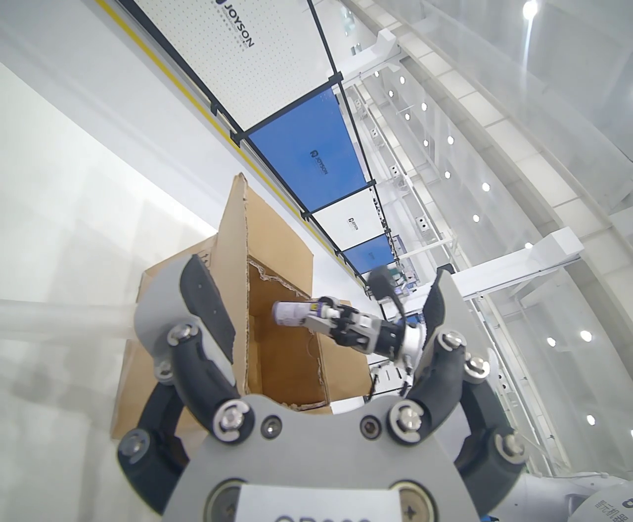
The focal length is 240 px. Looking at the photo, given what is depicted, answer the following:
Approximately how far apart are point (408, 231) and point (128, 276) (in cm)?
673.9

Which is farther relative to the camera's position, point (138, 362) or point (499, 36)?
point (499, 36)

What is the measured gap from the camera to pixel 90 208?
34.3cm

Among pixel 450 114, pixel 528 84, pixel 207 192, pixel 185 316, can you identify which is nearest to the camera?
pixel 185 316

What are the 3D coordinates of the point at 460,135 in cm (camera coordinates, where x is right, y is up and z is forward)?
(322.0, 293.3, 532.7)

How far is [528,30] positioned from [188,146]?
5.387 meters

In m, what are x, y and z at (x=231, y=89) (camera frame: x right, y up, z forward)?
(-0.770, 1.470, 1.953)

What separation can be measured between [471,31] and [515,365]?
7197 mm

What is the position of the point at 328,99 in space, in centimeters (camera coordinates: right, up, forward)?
(7.0, 153.7, 219.0)

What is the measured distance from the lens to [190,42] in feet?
5.341

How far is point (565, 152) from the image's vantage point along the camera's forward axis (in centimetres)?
365.6

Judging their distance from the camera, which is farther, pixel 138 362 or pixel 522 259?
pixel 522 259

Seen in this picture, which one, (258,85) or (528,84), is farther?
(528,84)

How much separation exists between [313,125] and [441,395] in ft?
8.926

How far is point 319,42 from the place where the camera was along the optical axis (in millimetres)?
1794

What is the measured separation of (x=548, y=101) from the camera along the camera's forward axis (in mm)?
3544

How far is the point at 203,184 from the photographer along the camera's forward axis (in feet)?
5.487

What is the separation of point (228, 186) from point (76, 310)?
187.2 centimetres

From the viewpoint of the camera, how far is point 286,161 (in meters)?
2.683

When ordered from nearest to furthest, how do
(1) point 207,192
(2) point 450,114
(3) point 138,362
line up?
(3) point 138,362
(1) point 207,192
(2) point 450,114

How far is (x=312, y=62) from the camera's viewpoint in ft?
6.242

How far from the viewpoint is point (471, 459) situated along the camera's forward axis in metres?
0.063

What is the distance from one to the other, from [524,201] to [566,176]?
0.833 m
